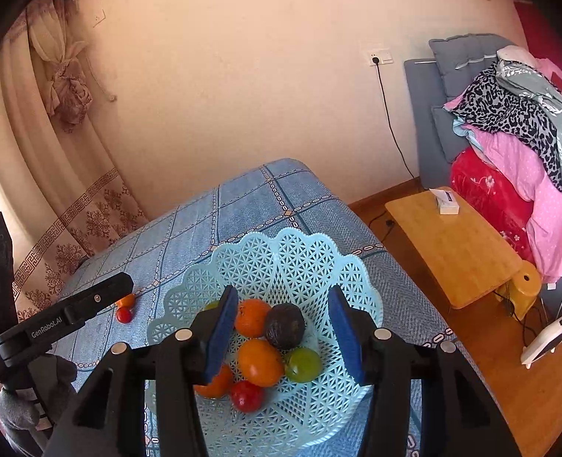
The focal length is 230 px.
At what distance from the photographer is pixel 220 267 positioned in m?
0.247

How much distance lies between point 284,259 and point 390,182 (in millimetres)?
1377

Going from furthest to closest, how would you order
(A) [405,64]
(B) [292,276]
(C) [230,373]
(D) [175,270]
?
(A) [405,64] > (D) [175,270] > (B) [292,276] > (C) [230,373]

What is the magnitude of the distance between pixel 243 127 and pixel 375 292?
3.554 ft

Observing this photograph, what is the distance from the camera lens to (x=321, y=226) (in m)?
0.300

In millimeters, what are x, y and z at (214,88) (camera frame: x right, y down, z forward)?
(-314, -669, 908)

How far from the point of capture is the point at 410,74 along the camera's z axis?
93.5 centimetres

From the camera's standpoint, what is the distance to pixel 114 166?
0.938 m

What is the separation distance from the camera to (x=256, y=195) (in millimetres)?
415

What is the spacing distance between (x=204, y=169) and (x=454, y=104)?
1413mm

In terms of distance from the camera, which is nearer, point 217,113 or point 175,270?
point 175,270

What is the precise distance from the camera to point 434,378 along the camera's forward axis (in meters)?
0.052

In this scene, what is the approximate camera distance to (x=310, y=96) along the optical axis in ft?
3.303

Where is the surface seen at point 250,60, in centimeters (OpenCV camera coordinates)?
(-14.5, -80.0, 86.2)

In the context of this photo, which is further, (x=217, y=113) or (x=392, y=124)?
(x=392, y=124)

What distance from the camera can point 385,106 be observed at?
3.525ft

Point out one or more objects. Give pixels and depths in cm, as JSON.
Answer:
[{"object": "dark avocado", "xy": [284, 326], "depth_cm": 16.9}, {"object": "red tomato", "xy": [247, 396], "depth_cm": 13.9}, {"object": "light blue basket", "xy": [284, 258], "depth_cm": 23.3}, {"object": "big orange fruit", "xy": [260, 362], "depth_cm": 15.0}, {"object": "wooden side table", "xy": [454, 247], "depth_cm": 65.3}, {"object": "green tomato", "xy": [303, 364], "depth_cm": 14.6}]

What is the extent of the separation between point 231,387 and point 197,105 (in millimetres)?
1128
